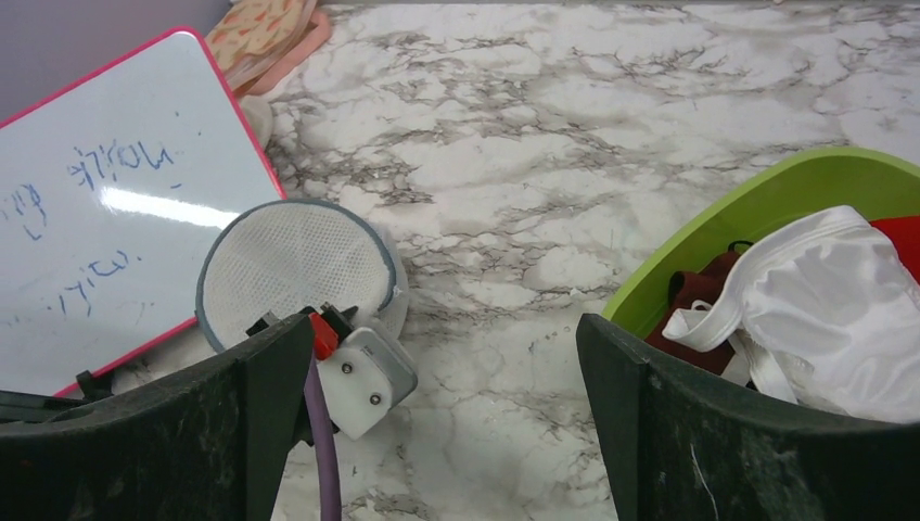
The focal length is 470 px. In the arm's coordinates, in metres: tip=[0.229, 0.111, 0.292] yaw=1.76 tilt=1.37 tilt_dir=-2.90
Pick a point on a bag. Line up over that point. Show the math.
Bag: pixel (819, 297)
Where the gripper would land: (546, 438)
Offset right in the picture ~ 0.202 m
Offset up in the picture ~ 0.073 m
Picture right, in the arm's axes = (cos(yaw), sin(yaw)) = (cos(1.76), sin(1.76)) = (-0.188, 0.982)
Picture up, in the arm's axes = (-sin(yaw), cos(yaw)) = (-0.982, -0.188)
Move = offset right * picture right + offset up * picture up = 0.202 * (-0.188, 0.982) + 0.073 * (-0.982, -0.188) = (-0.110, 0.185) m
Target = tip + move = (0.229, 0.111) + (-0.110, 0.185) = (0.119, 0.296) m
Length of the move = sqrt((-0.110)**2 + 0.185**2) = 0.215 m
Lined up to begin with (within 0.02 m)? 0.215 >= 0.02, so no
